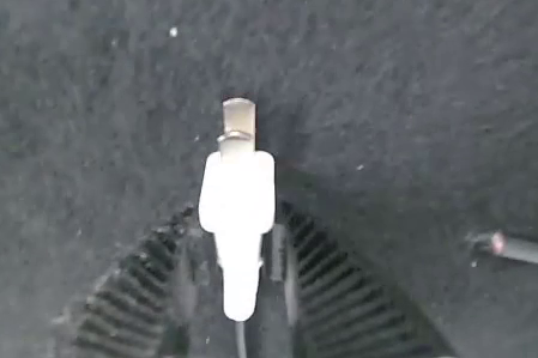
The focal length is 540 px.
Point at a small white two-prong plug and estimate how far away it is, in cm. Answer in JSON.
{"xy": [239, 194], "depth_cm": 11.0}
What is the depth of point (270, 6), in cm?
10.5
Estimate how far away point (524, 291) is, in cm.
13.1
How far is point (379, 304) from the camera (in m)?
0.094
